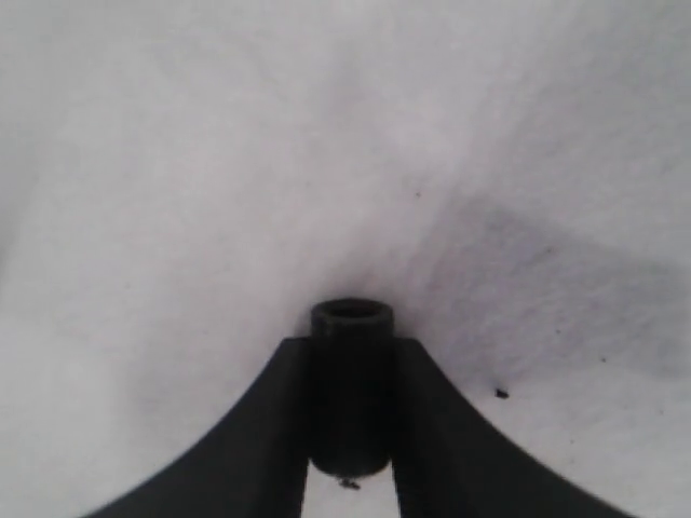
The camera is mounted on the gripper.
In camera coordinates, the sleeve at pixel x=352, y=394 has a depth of 10.7 centimeters.
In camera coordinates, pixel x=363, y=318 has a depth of 10.8 centimeters.
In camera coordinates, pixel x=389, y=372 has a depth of 10.9 centimeters.
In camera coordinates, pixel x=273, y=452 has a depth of 7.4 centimeters.
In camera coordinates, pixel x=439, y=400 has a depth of 8.8 centimeters.
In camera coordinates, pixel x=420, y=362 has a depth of 10.1 centimeters.
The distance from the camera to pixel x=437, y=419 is 8.2 centimeters.
